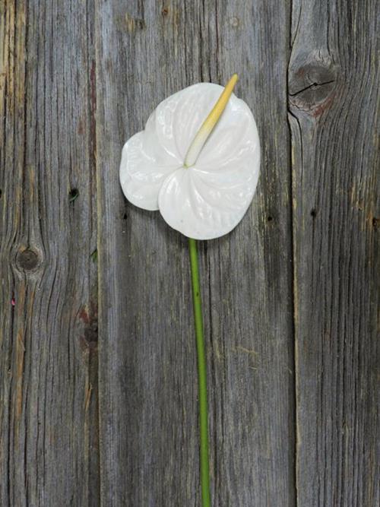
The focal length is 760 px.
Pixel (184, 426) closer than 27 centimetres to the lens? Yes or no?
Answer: No.
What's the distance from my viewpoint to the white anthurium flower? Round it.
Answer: Looks like 58 centimetres.
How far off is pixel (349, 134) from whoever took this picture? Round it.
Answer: It's roughly 61 centimetres from the lens.
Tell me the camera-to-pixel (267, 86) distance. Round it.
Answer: That's 62 centimetres.
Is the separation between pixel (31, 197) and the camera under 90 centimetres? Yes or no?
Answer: Yes.
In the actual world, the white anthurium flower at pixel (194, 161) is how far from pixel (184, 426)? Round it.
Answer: Looks like 22 centimetres.
